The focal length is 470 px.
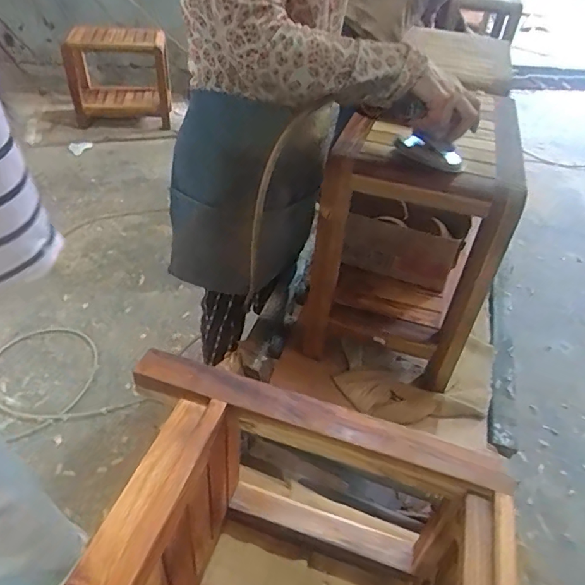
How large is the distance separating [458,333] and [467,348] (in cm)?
21.3

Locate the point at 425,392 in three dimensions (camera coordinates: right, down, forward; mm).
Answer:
(275, 205, 980)

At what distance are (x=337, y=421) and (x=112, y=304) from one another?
1321mm

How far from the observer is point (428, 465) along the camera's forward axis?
1.734ft

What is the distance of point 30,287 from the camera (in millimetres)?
1744

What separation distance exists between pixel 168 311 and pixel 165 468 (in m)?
1.23

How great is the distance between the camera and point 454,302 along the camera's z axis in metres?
0.90

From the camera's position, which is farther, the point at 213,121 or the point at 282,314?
the point at 282,314

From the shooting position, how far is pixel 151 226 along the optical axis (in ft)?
7.17

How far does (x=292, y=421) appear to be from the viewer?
21.54 inches

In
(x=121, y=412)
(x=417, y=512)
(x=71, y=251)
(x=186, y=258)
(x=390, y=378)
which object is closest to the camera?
(x=186, y=258)

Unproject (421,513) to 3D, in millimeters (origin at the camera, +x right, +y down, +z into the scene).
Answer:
(318, 548, 1174)

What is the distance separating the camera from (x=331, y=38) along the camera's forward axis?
0.64 m

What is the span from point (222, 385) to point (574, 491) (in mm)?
1211

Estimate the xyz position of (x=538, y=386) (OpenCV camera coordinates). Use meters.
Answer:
(0.793, 0.302, 1.529)

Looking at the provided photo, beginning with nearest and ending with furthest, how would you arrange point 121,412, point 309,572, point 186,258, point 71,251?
point 309,572 < point 186,258 < point 121,412 < point 71,251

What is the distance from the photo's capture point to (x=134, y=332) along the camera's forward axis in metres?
1.59

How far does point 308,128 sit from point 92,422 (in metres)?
0.99

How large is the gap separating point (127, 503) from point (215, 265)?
46.7cm

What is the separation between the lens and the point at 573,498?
1287 millimetres

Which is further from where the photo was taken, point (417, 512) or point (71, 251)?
point (71, 251)

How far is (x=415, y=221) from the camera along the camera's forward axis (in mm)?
1056

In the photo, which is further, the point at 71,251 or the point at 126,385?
the point at 71,251
